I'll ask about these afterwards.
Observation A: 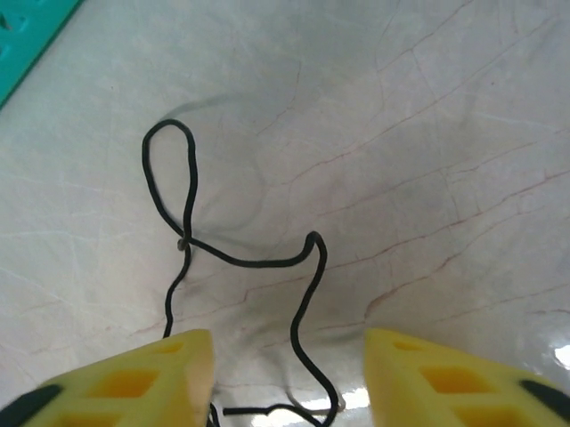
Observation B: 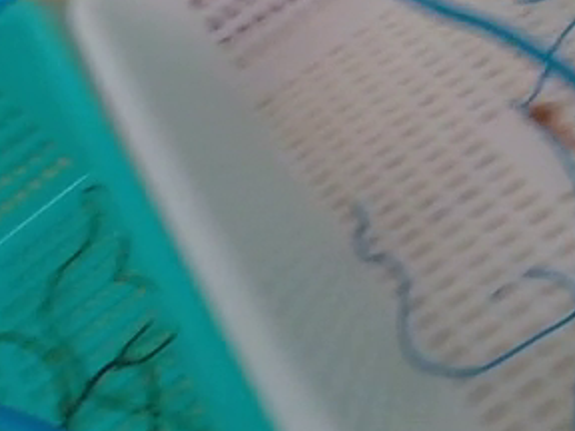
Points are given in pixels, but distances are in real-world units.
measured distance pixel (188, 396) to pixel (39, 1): 20.9 centimetres
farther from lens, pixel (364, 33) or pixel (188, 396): pixel (364, 33)
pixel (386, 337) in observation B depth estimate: 32.8 centimetres
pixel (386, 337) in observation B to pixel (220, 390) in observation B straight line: 11.2 centimetres
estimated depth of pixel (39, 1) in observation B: 39.1 centimetres
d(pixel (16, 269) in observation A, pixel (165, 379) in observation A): 10.8 centimetres
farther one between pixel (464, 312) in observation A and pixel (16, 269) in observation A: pixel (16, 269) in observation A
